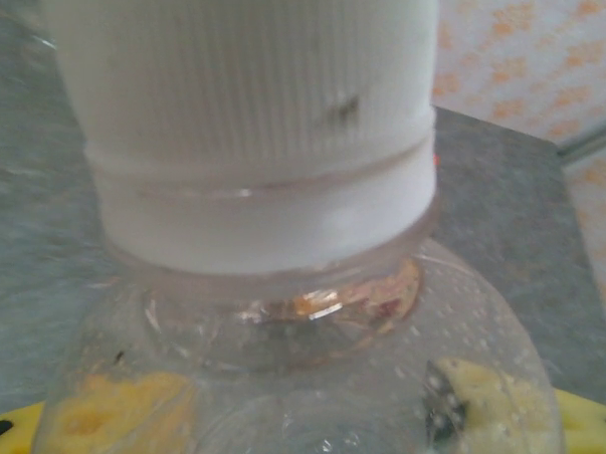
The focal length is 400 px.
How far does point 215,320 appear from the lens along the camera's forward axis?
0.489 feet

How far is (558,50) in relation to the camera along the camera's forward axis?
538mm

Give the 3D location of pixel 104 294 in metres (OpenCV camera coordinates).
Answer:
(-0.173, 0.059, 0.340)

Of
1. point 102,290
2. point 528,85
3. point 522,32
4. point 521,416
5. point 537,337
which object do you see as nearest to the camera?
point 521,416

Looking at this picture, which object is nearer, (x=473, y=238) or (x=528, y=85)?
(x=473, y=238)

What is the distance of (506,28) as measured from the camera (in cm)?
50.3

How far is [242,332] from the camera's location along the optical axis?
0.473 ft

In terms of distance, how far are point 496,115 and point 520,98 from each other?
0.044 meters

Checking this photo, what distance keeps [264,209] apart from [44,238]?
0.303 metres

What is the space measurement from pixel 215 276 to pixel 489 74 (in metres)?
0.584

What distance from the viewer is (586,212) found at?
0.727 metres

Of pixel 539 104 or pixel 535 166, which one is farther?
pixel 535 166

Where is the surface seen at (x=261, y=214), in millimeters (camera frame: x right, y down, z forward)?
(-12, -4, 119)

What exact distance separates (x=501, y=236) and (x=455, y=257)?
11.0cm

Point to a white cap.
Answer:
(254, 119)

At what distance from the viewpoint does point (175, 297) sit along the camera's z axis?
15.1 centimetres

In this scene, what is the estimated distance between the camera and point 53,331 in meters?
0.316

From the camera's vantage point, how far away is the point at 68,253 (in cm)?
33.9
